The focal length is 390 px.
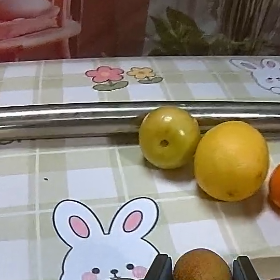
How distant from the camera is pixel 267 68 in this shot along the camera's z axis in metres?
0.467

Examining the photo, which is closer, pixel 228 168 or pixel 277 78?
pixel 228 168

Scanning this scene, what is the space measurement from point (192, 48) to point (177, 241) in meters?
0.503

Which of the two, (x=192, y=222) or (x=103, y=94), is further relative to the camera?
(x=103, y=94)

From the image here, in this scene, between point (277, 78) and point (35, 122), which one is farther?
point (277, 78)

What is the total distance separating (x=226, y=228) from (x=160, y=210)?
1.91 inches

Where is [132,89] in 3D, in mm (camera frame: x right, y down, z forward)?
(-8, -52, 396)

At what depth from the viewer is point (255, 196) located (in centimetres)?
28.7

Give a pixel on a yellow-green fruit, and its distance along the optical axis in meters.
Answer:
[169, 137], 0.281 meters

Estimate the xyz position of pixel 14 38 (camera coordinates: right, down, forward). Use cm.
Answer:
(-20.4, -16.3, 58.9)

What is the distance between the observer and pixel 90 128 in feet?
1.041

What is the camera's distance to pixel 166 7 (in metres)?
0.629

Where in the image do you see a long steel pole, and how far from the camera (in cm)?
(52, 123), 31.2 cm

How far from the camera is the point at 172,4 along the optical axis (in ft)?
2.061

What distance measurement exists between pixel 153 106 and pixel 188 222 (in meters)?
0.105

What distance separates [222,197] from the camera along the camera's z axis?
0.265 metres

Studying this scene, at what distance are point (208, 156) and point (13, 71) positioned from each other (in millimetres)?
259

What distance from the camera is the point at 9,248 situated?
0.237 metres

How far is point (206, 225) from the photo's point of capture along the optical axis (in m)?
0.263
